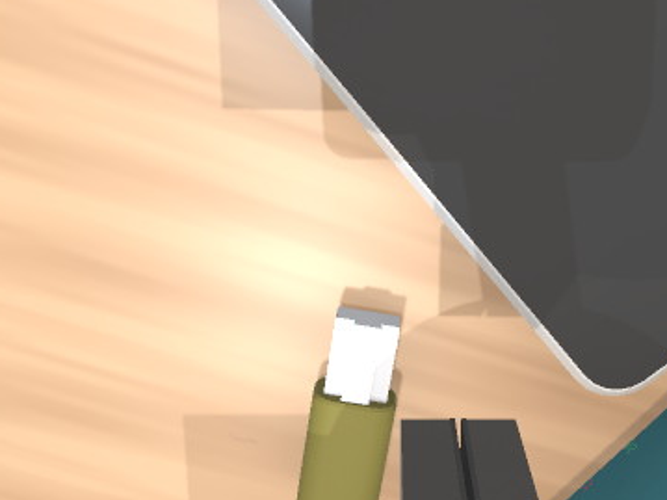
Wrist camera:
1. What's the depth to the plug located at 350,422? No need to be exact.
approx. 18 cm
2. Estimate depth: the phone located at 573,84. No need to be exact.
approx. 16 cm
3. For this image, determine the depth of the spot at pixel 563,142. No need to be exact.
approx. 16 cm
4. Camera distance of the spot at pixel 32,242? No need to be exact.
approx. 18 cm
5. Give me the direct distance from the plug located at 350,422 to the spot at pixel 32,242. No need to be exact.
approx. 7 cm
6. Tell me how far into the scene the spot at pixel 10,60 sits, measured from the camera. No need to be exact.
approx. 18 cm
7. What's the camera depth reading for the spot at pixel 266,142? No need to be exact.
approx. 18 cm
